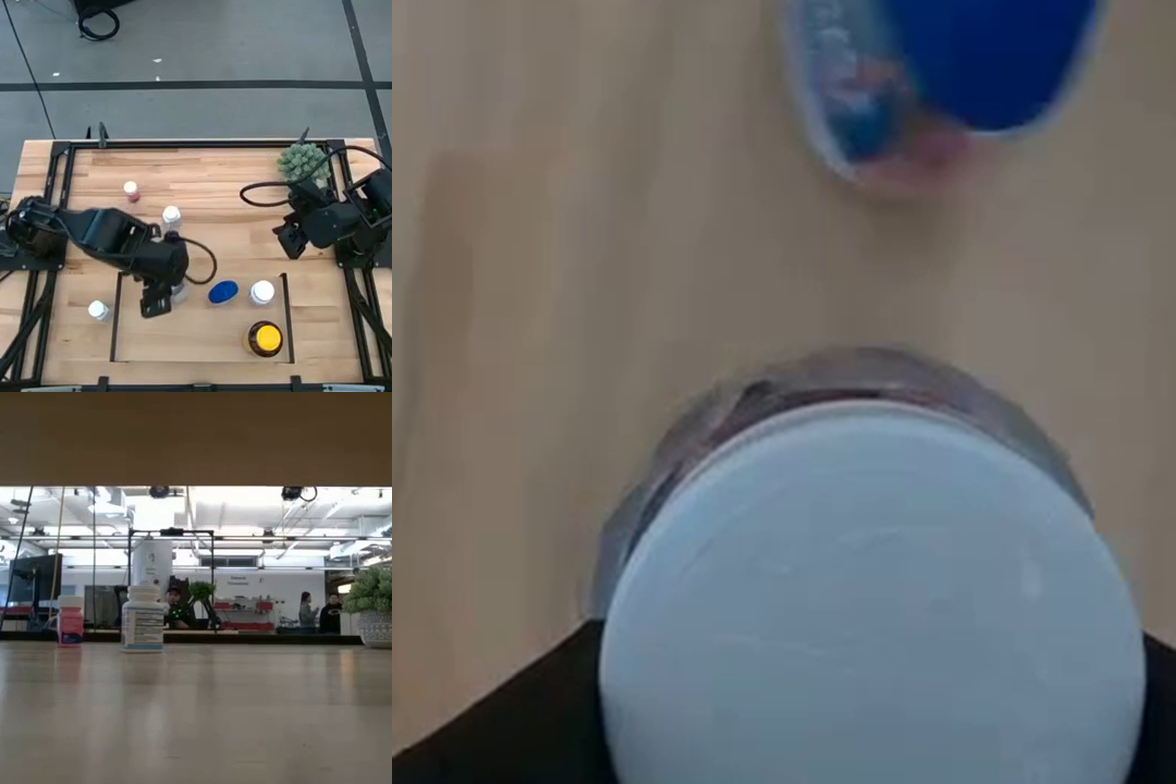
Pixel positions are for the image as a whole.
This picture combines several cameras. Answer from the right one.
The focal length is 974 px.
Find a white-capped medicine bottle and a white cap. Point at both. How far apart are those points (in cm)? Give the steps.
White-capped medicine bottle: at (872, 686), depth ~ 8.5 cm
White cap: at (671, 707), depth ~ 8.6 cm
Offset in the image plane ~ 1.8 cm
Depth offset = 8.6 - 8.5 = 0.1 cm
Total distance = sqrt(offset in the image plane**2 + depth offset**2) = sqrt(1.8**2 + 0.1**2) = 1.8 cm
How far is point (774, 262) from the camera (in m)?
0.238
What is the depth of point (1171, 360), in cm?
25.3
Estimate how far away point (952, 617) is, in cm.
8.4
